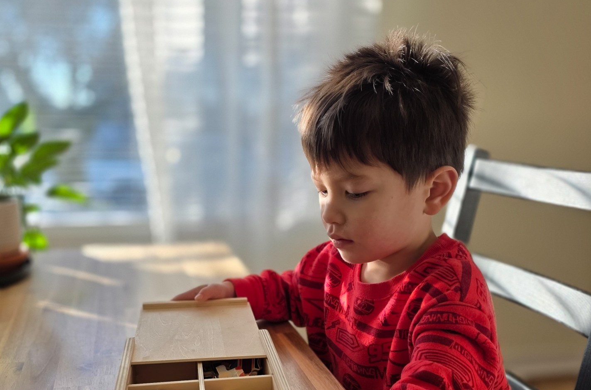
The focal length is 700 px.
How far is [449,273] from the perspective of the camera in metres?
0.82

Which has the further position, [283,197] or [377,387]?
[283,197]

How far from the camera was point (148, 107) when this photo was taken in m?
2.11

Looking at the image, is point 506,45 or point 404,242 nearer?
point 404,242

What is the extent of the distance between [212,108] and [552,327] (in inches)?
60.3

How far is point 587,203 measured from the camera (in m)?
0.87

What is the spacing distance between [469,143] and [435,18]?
1.39ft

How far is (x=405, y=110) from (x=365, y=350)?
12.3 inches

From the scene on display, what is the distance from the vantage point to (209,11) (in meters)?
2.15

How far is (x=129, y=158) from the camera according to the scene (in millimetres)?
2242

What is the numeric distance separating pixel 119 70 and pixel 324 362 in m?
1.40

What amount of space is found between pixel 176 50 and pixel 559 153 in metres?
1.41

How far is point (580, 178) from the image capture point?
89 centimetres

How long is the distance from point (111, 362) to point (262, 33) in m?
1.47

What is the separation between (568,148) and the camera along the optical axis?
8.48ft

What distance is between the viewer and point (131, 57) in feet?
6.89

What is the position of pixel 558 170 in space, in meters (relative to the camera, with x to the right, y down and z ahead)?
(0.35, -0.03, 0.95)

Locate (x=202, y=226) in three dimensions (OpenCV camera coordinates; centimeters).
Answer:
(-30, 10, 224)

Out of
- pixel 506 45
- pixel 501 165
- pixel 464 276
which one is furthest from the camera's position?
pixel 506 45

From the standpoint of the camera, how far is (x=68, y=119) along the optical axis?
216 centimetres

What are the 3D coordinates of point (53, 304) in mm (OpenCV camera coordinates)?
(-407, 184, 1158)

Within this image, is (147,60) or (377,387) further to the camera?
(147,60)

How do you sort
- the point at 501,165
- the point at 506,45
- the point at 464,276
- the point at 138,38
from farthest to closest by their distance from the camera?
the point at 506,45 > the point at 138,38 > the point at 501,165 > the point at 464,276
